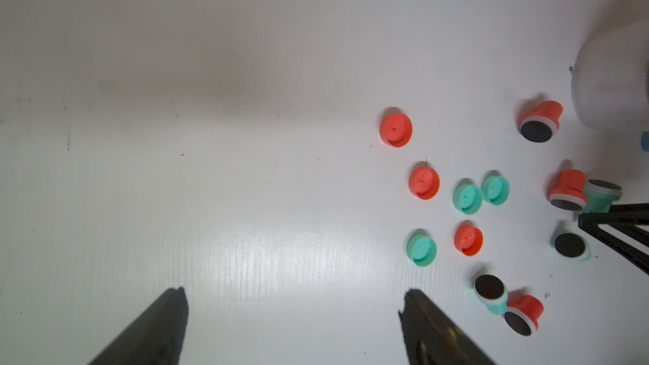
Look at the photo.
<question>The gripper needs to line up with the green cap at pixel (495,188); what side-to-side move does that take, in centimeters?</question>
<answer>Probably 19.5 centimeters right.</answer>
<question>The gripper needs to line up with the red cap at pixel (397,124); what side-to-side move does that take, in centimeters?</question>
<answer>Probably 8.7 centimeters right.</answer>
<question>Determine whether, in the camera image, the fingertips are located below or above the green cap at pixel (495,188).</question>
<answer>The fingertips appear below the green cap at pixel (495,188) in the camera image.</answer>
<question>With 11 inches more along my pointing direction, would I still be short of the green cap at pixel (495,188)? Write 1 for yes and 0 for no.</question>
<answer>0</answer>
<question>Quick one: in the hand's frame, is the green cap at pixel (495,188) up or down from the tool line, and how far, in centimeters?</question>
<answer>You'd move 5.8 centimeters down.</answer>
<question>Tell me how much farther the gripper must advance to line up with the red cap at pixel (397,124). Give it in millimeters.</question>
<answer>148 millimeters.</answer>
